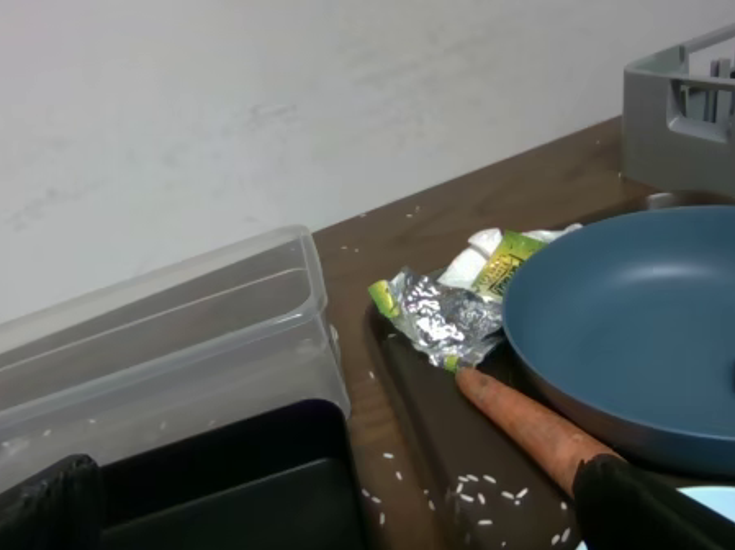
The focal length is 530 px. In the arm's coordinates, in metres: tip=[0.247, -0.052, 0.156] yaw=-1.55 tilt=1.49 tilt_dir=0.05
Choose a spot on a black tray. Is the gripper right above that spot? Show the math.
Black tray: pixel (460, 444)
Going straight down, the gripper lands: below the image
Gap right in the image ≈ 0.024 m
Gap up in the image ≈ 0.153 m
Image right, in the arm's axes = (cos(yaw), sin(yaw)) = (cos(-1.55), sin(-1.55)) = (0.021, -1.000)
Image up, in the arm's axes = (-sin(yaw), cos(yaw)) = (1.000, 0.021)
Move = gap right × image right + gap up × image up = 0.024 × (0.021, -1.000) + 0.153 × (1.000, 0.021) = (0.154, -0.021) m
New position = tip + move = (0.247, -0.052) + (0.154, -0.021) = (0.401, -0.073) m
Distance to move = √(0.154² + (-0.021)²) = 0.155 m
Lined up (within 0.02 m)? 0.155 ≥ 0.02, so no
